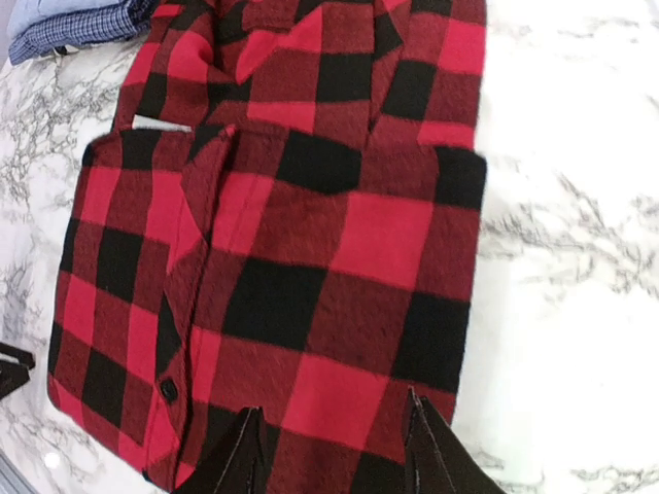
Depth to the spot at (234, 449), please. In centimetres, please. 7.0
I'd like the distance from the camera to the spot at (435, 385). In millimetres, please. 138
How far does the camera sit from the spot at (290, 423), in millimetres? 151
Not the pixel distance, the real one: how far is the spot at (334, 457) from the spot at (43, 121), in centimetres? 43.1
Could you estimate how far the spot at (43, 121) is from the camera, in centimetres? 30.3
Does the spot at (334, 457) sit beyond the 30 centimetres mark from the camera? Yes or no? No.
